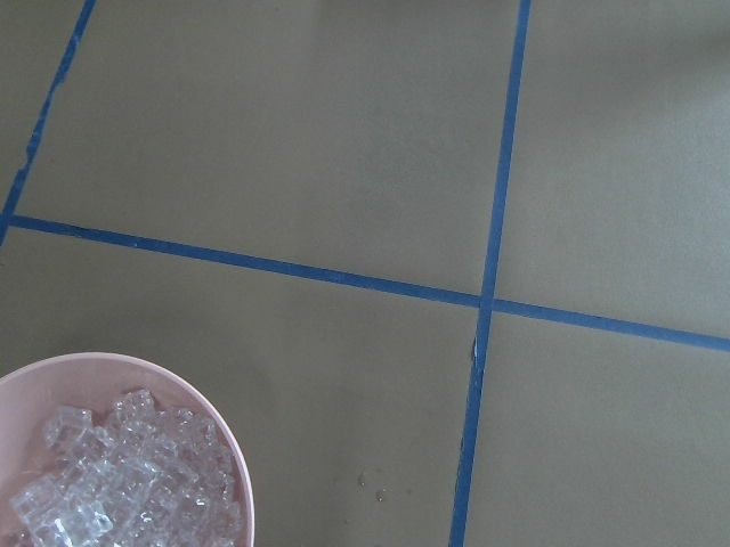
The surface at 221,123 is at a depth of 46.4 cm.
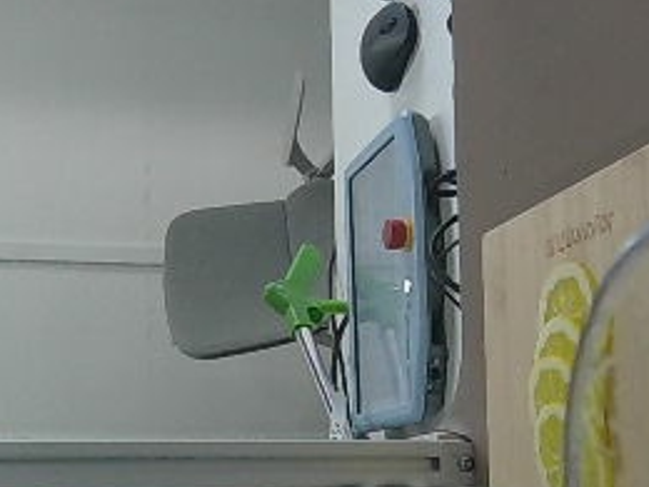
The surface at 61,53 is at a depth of 270.1 cm.
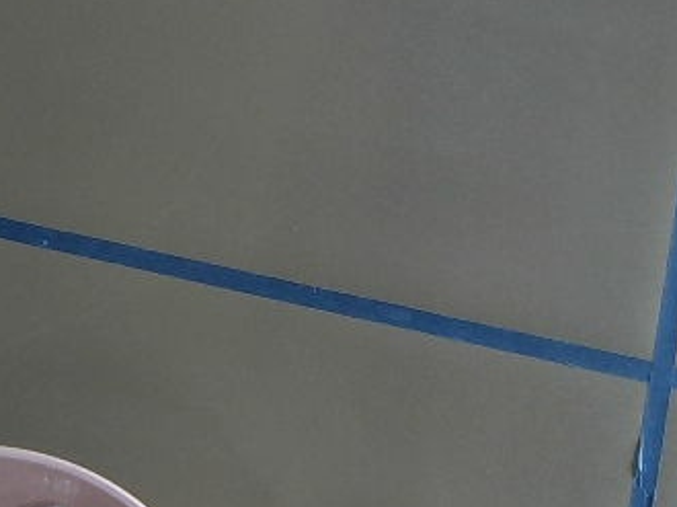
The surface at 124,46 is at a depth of 47.7 cm.
